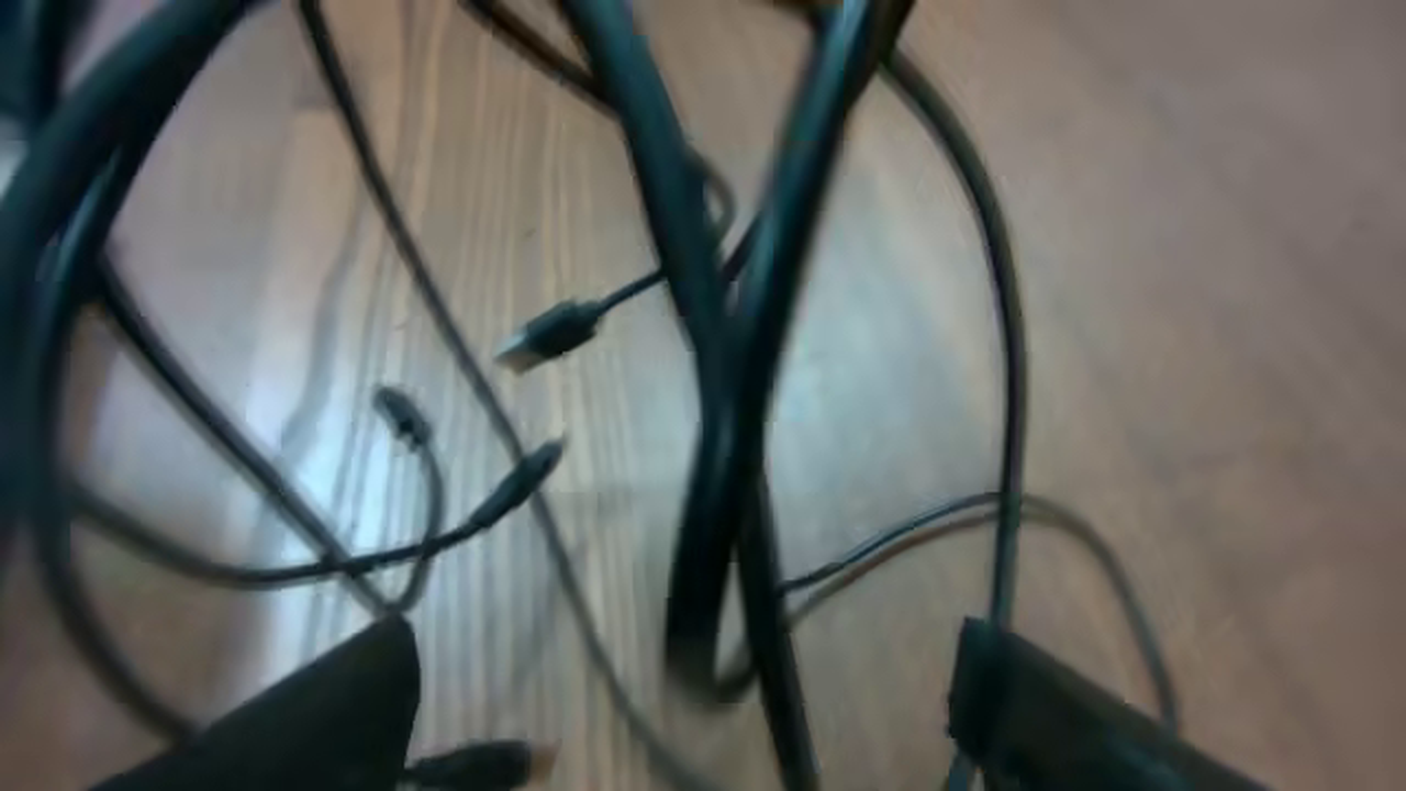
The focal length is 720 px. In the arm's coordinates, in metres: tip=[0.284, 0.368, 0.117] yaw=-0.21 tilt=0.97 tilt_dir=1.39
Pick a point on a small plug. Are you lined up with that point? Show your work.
Small plug: pixel (550, 332)
Where the gripper would land, going straight down: (715, 746)
Gap right in the image ~ -0.066 m
Gap up in the image ~ 0.150 m
Image right, in the arm's axes = (cos(yaw), sin(yaw)) = (cos(-0.21), sin(-0.21)) = (0.978, -0.208)
Image up, in the arm's axes = (-sin(yaw), cos(yaw)) = (0.208, 0.978)
Move = gap right * image right + gap up * image up = -0.066 * (0.978, -0.208) + 0.150 * (0.208, 0.978) = (-0.033, 0.160) m
New position = tip + move = (0.284, 0.368) + (-0.033, 0.160) = (0.251, 0.528) m
Distance to move = sqrt((-0.033)**2 + 0.160**2) = 0.163 m
Lined up (within 0.02 m)? 0.163 >= 0.02, so no
